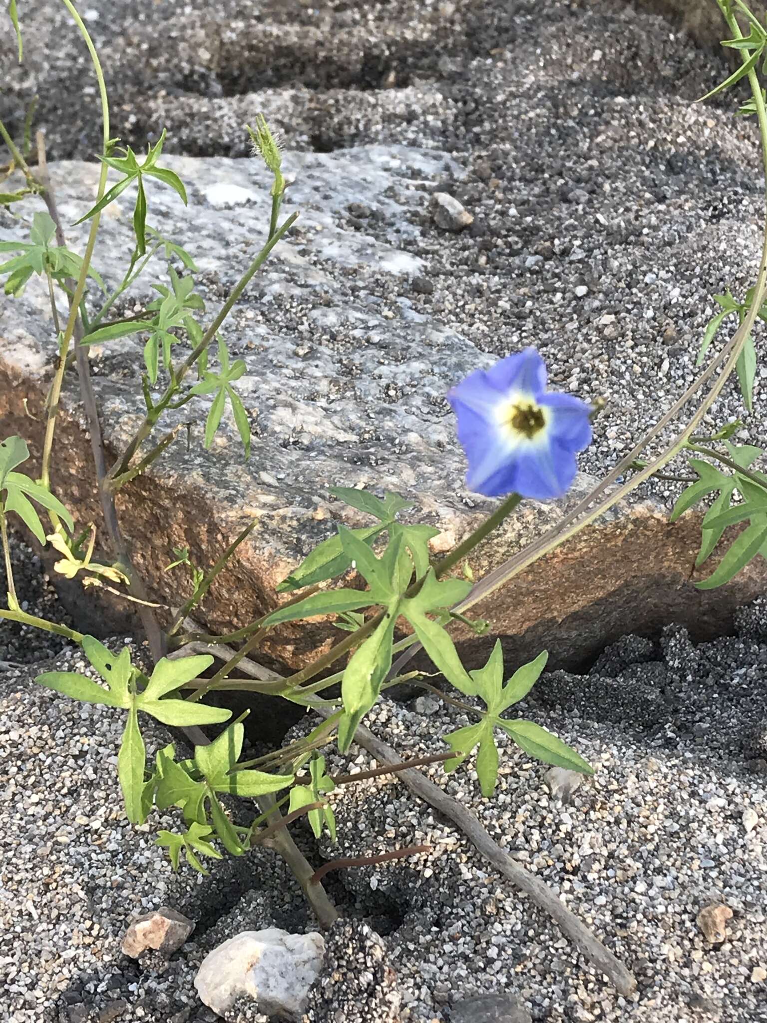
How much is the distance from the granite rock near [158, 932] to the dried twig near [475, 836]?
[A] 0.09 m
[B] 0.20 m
[A]
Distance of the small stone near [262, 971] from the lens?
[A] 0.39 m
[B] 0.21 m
[A]
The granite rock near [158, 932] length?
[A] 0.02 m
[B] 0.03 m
[A]
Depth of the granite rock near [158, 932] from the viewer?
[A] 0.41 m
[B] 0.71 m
[A]
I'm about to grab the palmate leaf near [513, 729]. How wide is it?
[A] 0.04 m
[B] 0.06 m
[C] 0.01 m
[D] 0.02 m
[A]
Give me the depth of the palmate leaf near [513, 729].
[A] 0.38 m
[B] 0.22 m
[A]
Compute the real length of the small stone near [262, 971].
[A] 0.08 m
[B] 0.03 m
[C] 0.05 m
[B]
